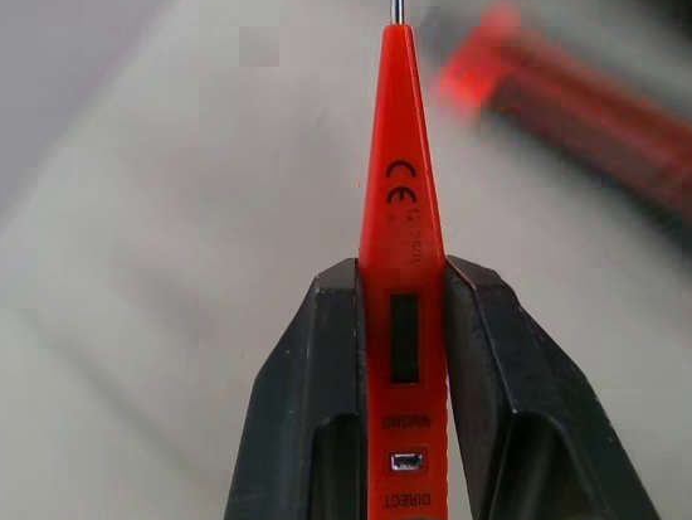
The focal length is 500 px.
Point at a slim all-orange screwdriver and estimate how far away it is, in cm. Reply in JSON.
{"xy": [398, 215], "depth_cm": 9.0}
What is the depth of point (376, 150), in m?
0.091
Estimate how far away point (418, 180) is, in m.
0.091
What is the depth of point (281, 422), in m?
0.062
